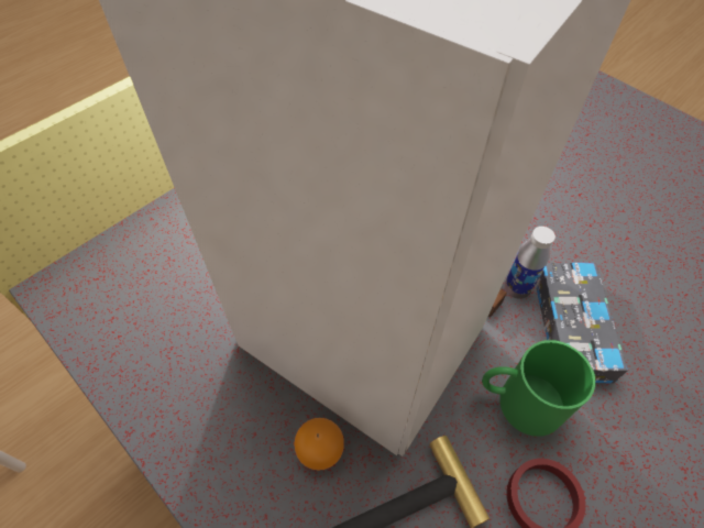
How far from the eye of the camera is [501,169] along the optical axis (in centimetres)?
27.3

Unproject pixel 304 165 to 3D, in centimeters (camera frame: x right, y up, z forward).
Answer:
(-3.2, 6.6, 34.9)

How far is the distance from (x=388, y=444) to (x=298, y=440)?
120mm

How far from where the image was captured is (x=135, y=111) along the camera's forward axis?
82.4 cm

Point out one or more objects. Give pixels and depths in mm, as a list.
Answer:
- box (581, 316): 776 mm
- hammer (428, 494): 656 mm
- bottle (529, 263): 768 mm

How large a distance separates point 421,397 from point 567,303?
37.6 centimetres

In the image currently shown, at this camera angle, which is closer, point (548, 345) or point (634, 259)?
point (548, 345)

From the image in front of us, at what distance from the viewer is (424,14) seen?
0.23 m

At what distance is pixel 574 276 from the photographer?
815 mm

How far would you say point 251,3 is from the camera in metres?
0.27

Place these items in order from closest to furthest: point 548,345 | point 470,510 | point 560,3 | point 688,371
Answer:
1. point 560,3
2. point 470,510
3. point 548,345
4. point 688,371

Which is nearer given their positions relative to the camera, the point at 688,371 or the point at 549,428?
the point at 549,428

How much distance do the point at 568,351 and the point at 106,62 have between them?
2.61m

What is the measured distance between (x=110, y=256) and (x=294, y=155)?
66.0 centimetres

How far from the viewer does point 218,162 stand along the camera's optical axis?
1.371ft

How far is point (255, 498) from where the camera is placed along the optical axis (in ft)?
2.22

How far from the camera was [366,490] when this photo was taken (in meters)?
0.68

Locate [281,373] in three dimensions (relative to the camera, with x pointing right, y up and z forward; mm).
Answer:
(-103, -159, 764)
